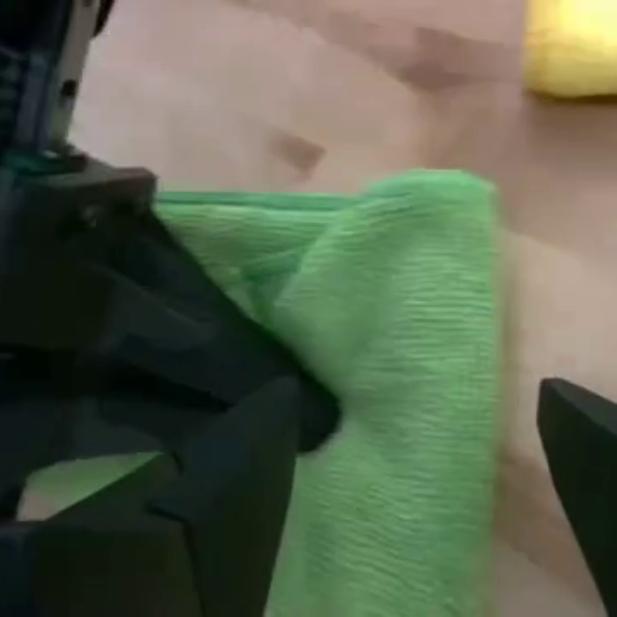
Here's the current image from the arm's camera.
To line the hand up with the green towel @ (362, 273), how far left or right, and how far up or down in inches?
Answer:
Needs 0.6 inches to the left and 0.7 inches up to point at the green towel.
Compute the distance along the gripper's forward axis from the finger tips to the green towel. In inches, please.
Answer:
Around 1.2 inches forward.
